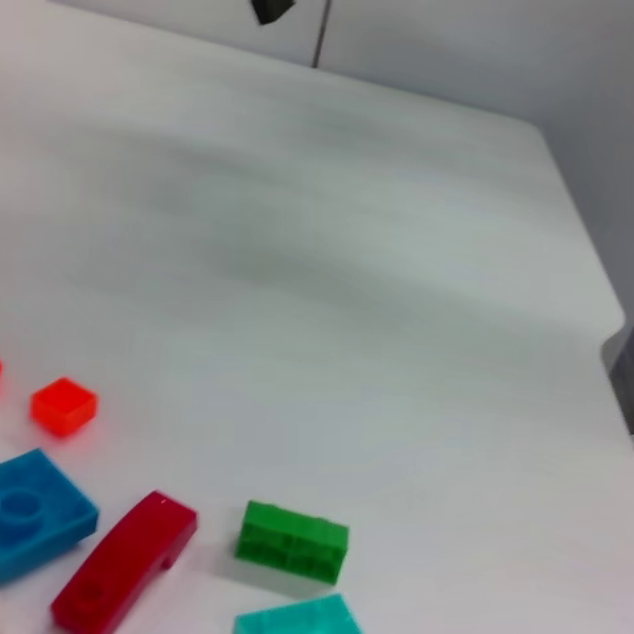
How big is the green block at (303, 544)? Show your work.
Real size ≈ 3.0 cm
Edge pixels: (242, 527), (344, 556)
Size in pixels = sqrt((344 - 242)^2 + (556 - 527)^2) = 106 px
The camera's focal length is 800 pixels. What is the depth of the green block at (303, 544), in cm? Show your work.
Distance = focal length * real size / size in pixels = 800 * 3.0 / 106 = 22.6 cm
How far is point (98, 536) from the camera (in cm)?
23.6
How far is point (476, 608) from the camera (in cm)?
24.3
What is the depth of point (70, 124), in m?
0.516
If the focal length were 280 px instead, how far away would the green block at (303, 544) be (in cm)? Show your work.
Distance = focal length * real size / size in pixels = 280 * 3.0 / 106 = 7.9 cm
